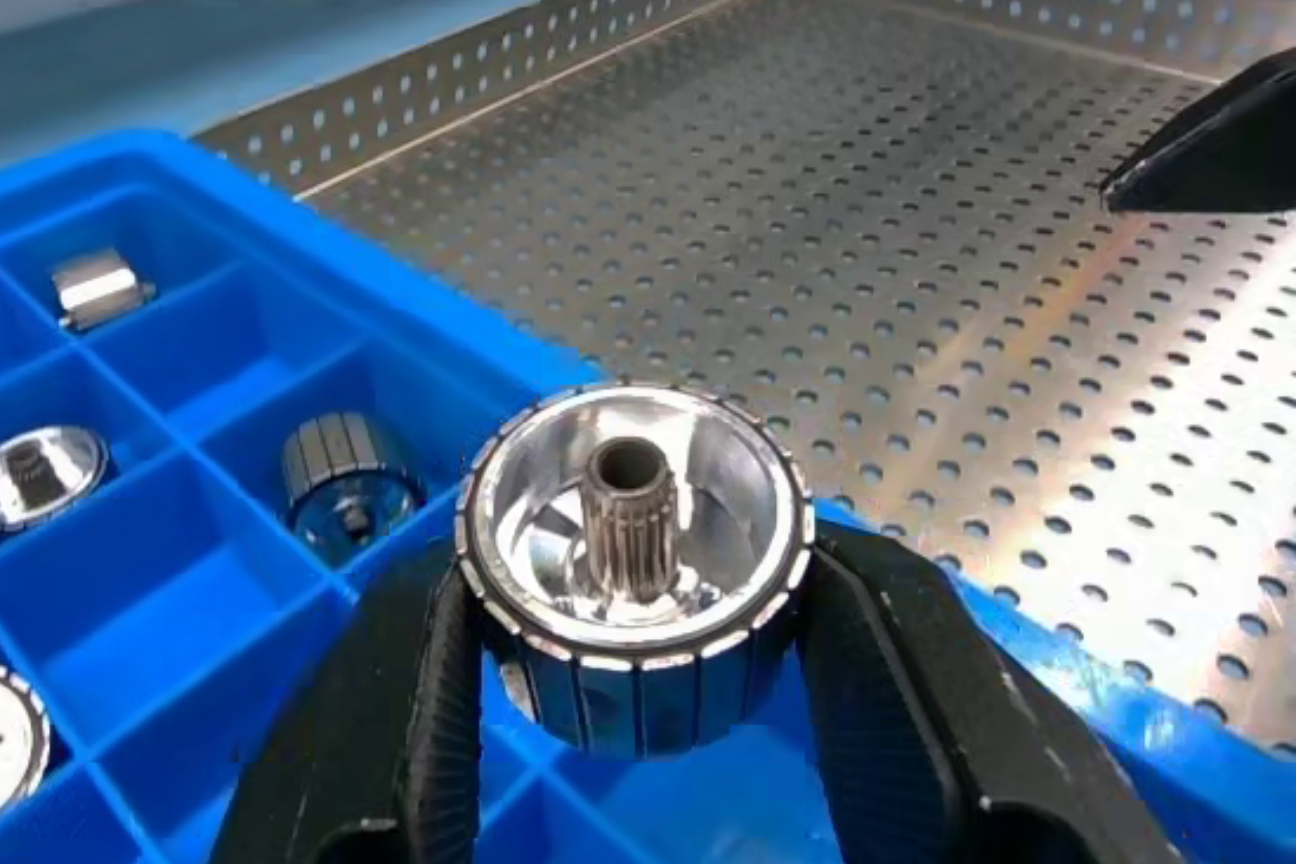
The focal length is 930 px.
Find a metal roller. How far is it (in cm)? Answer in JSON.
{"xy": [638, 567], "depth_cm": 8.8}
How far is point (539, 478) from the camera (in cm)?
9.8
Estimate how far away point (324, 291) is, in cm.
25.6
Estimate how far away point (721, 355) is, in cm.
30.5
